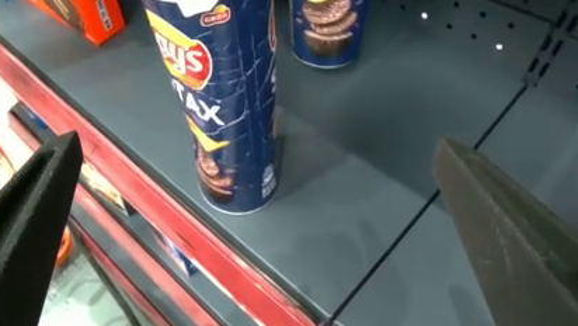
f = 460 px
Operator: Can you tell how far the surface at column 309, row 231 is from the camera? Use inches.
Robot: About 14in.
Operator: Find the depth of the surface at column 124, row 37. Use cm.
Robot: About 48cm.
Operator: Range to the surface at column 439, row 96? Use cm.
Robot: About 43cm.
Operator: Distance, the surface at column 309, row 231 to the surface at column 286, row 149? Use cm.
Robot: About 8cm.
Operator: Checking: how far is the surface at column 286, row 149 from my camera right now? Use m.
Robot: About 0.40m.
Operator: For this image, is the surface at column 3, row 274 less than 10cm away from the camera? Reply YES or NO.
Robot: YES.
